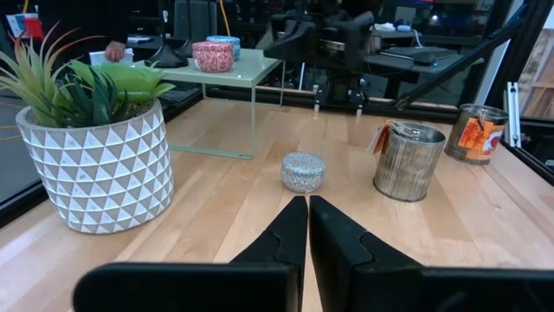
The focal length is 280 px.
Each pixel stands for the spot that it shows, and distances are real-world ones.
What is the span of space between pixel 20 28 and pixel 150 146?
105.76 inches

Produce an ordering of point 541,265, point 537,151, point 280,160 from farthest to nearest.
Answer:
point 537,151, point 280,160, point 541,265

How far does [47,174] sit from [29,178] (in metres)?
0.151

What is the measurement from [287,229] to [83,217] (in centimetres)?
29.6

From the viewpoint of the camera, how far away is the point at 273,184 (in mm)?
404

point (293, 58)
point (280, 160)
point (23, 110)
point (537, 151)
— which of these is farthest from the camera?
point (537, 151)

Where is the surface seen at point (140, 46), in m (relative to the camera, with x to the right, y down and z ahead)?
(-0.960, -0.780, 1.922)

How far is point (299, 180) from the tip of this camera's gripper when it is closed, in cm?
26.7

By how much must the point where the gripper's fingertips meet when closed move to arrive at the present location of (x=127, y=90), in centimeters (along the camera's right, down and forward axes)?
(-15.5, -8.5, 15.7)

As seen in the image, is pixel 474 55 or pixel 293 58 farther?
pixel 474 55

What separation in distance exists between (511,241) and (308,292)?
0.254m

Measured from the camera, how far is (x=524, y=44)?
56.8 cm

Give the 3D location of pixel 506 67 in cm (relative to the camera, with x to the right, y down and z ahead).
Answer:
(48.9, -19.8, 59.6)

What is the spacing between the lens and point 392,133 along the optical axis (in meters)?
0.370

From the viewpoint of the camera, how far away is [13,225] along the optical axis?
304 mm

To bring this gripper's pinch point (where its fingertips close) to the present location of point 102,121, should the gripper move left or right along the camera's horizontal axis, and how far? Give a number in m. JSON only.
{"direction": "left", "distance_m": 0.172}

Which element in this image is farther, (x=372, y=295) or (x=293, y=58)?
(x=293, y=58)

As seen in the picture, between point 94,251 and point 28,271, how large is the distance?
5.1cm

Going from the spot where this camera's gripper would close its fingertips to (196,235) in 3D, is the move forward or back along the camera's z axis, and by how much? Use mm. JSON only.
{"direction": "forward", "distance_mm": 195}

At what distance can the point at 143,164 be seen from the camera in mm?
290

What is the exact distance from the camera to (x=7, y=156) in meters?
0.421

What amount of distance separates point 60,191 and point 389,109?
25.98 inches

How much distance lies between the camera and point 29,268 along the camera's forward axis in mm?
256

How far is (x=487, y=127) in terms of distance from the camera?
1.495 feet

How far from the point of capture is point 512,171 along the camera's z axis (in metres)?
0.480

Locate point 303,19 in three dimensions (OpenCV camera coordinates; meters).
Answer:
(0.036, -0.213, 0.425)
